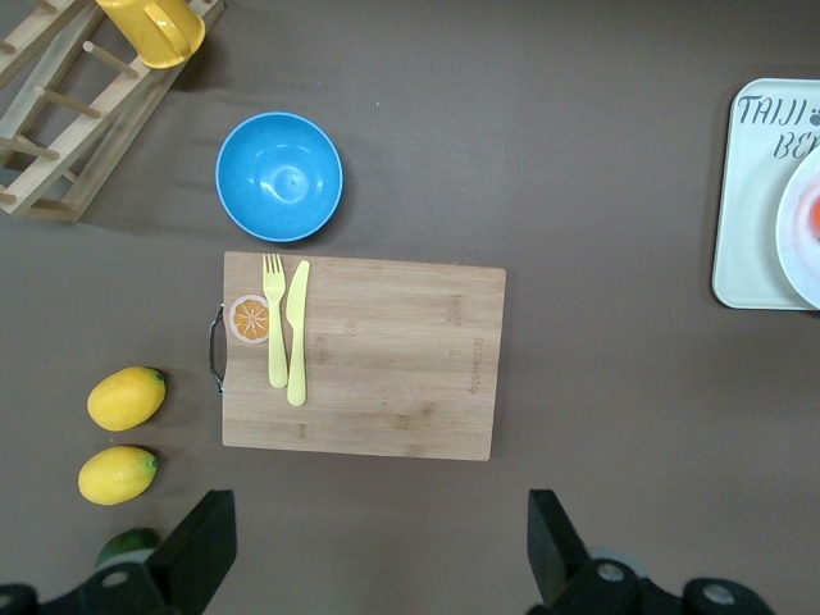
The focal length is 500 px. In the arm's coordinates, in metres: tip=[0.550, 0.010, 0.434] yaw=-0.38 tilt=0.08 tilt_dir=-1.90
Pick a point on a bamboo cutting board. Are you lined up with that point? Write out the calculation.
Bamboo cutting board: pixel (402, 336)
Spot straight below the gripper: (403, 305)
Error right in the picture ≈ -0.001 m
Error up in the picture ≈ -0.037 m
Picture right, in the arm's axes = (cos(yaw), sin(yaw)) = (cos(-0.38), sin(-0.38)) = (0.929, -0.371)
Picture up, in the arm's axes = (-sin(yaw), cos(yaw)) = (0.371, 0.929)
Move = error right × picture right + error up × picture up = -0.001 × (0.929, -0.371) + (-0.037) × (0.371, 0.929) = (-0.015, -0.034) m
Target = tip + move = (0.550, 0.010) + (-0.015, -0.034) = (0.535, -0.024) m
Distance to move = √((-0.015)² + (-0.034)²) = 0.037 m
Lined up (within 0.02 m)? 0.037 ≥ 0.02, so no
